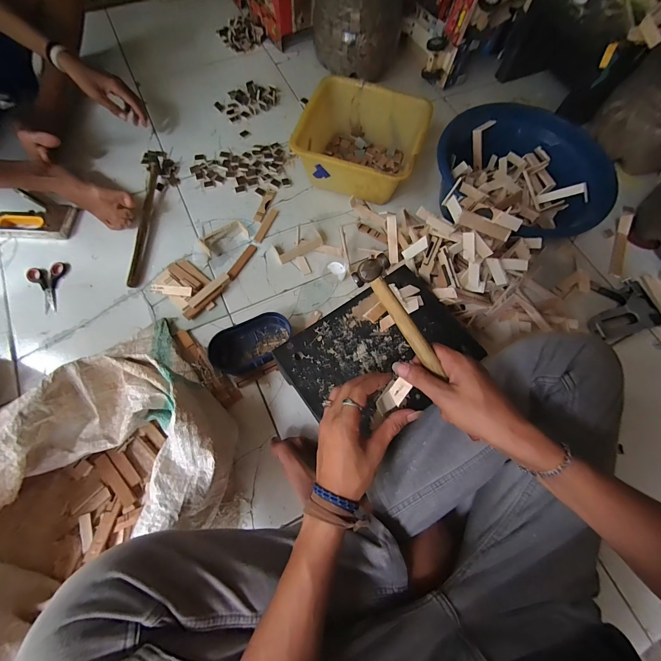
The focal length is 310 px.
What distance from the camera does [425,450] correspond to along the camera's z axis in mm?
450

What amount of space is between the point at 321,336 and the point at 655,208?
31.23 inches

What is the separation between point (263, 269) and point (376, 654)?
2.039 feet

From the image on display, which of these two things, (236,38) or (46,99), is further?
(236,38)

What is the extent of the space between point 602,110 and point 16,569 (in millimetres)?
1480

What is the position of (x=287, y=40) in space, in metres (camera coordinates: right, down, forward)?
(-0.126, -0.841, 0.911)

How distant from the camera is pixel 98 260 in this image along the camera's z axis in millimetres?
679

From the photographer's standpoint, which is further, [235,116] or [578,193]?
[235,116]

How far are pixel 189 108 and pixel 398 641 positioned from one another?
44.94 inches

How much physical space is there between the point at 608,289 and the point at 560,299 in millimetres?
131

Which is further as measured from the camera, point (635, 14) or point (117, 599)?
point (635, 14)

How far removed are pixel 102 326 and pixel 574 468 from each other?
2.533 feet

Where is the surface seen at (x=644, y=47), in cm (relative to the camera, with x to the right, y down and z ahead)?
(67.3, -60.6, 67.3)

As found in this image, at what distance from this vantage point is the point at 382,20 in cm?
75.4

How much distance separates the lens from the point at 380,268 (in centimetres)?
36.6

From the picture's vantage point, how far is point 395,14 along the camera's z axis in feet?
2.521

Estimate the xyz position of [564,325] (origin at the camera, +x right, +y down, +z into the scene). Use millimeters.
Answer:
(471, -10, 633)

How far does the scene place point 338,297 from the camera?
0.665m

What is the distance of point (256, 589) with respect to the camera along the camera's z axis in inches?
12.53

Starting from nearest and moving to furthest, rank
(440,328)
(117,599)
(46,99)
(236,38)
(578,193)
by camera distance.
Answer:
(117,599) < (440,328) < (578,193) < (46,99) < (236,38)

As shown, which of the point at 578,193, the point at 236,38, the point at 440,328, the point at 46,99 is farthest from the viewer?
the point at 236,38

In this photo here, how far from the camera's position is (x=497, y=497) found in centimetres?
43.1

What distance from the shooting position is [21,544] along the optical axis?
486 mm
